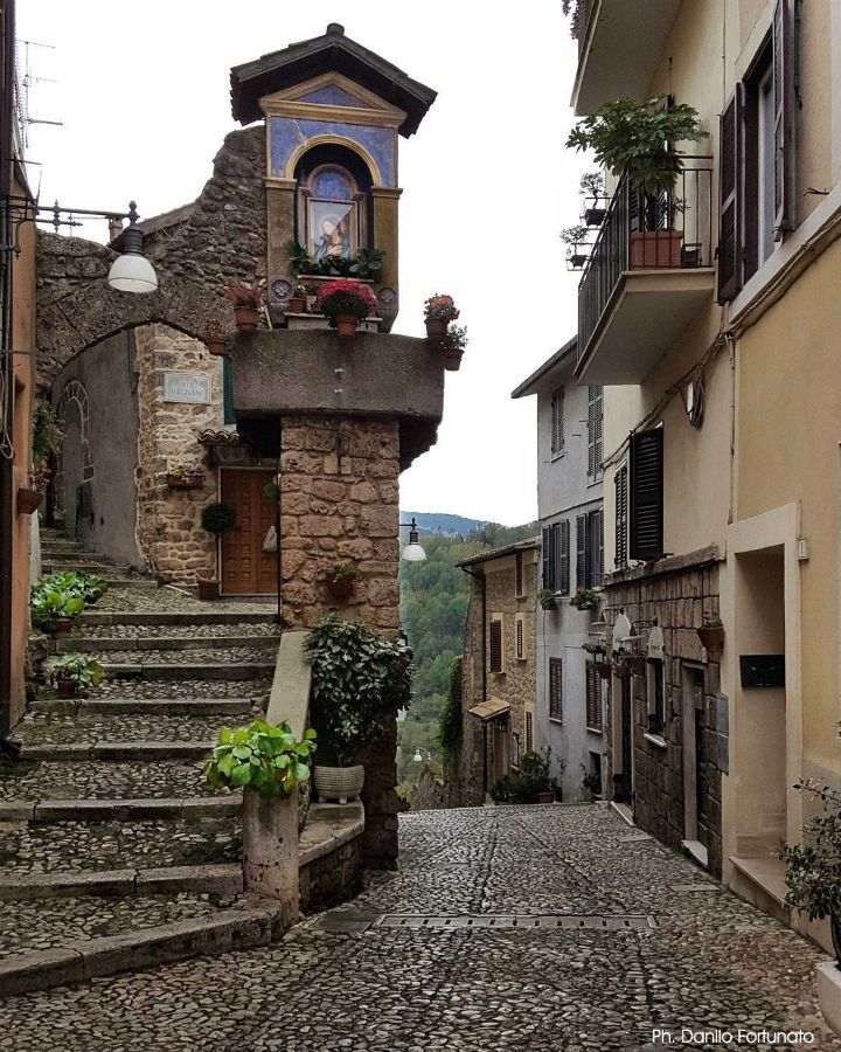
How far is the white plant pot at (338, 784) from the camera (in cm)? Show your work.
Edges: (313, 782), (364, 782)
True size ≈ 36.7 cm
Apparent size = 364 - 313 = 51 px
Focal length ≈ 1040 px
Depth = focal length · true size / apparent size = 1040 · 36.7 / 51 = 748.4 cm
